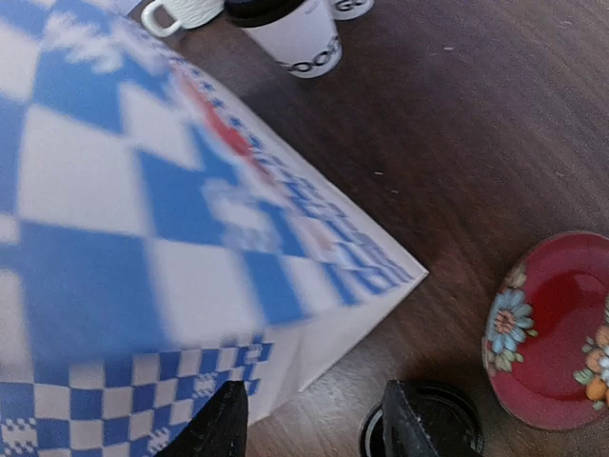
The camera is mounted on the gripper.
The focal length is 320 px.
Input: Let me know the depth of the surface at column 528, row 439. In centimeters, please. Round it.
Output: approx. 18 centimeters
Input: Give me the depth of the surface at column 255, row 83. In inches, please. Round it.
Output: approx. 13 inches
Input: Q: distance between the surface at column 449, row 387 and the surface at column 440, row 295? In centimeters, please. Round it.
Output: approx. 7 centimeters
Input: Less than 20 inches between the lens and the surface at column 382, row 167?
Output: yes
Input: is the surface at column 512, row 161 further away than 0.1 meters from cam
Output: yes
